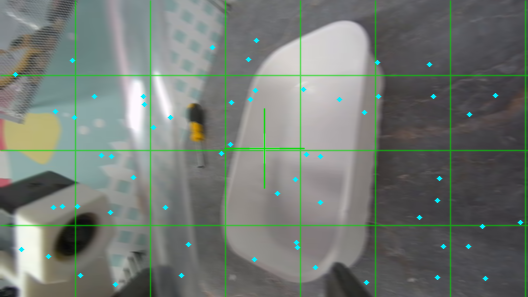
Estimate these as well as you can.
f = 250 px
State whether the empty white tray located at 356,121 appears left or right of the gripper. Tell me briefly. The empty white tray located at 356,121? right.
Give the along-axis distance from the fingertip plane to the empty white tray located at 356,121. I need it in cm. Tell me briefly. Around 13.6 centimeters forward.
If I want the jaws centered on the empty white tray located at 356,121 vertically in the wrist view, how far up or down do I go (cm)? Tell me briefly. 1.0 centimeters up.
